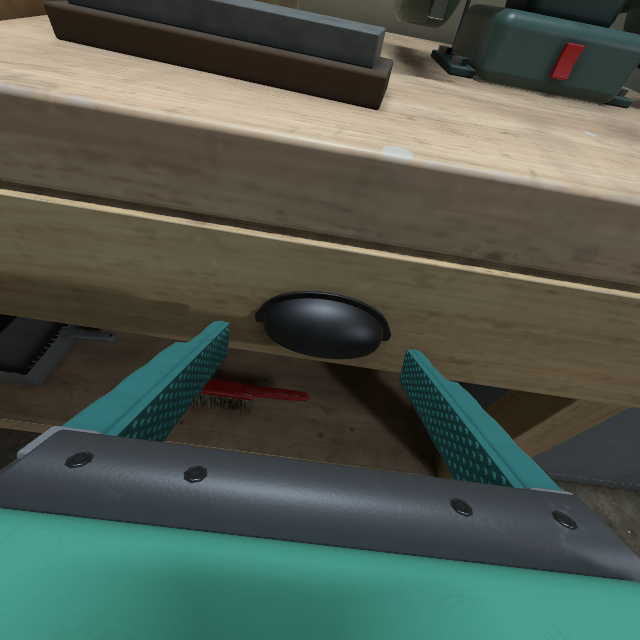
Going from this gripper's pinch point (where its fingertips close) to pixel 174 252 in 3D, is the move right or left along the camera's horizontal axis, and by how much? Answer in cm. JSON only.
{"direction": "left", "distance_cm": 9.0}

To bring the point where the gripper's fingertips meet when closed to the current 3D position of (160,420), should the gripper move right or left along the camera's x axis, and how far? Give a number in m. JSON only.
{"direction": "left", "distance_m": 0.057}

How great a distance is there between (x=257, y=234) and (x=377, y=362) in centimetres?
14.8

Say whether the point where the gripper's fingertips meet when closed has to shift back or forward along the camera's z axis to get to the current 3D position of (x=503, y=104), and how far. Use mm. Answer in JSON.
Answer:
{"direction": "forward", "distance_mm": 54}

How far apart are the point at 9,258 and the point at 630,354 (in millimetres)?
450

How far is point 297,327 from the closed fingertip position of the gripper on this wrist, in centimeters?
2.1

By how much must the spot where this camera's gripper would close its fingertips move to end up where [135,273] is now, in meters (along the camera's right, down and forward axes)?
(-0.124, -0.054, 0.003)

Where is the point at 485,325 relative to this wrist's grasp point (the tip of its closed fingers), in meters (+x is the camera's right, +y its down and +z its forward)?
(0.120, -0.018, 0.012)

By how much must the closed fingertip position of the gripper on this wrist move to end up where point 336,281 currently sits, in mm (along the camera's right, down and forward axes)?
(13, -47, -6)

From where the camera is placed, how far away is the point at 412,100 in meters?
0.23

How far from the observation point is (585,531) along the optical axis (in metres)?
0.07

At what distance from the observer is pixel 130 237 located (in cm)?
18.9

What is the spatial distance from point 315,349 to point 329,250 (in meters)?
0.07

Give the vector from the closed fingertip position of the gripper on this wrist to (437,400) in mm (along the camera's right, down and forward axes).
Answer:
(60, 18, -56)

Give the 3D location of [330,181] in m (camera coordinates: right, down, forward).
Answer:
(0.005, -0.071, 0.157)

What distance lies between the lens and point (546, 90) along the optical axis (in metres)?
0.32

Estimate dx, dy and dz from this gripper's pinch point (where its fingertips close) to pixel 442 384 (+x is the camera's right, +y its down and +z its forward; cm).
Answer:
(6.5, 1.1, -5.0)

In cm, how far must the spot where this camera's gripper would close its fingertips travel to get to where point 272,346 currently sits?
6.4

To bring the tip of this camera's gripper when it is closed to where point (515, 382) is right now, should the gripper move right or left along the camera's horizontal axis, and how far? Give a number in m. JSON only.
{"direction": "right", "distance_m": 0.173}

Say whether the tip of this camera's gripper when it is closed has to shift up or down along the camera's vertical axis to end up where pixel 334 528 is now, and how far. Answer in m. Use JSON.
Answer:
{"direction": "down", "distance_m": 0.018}
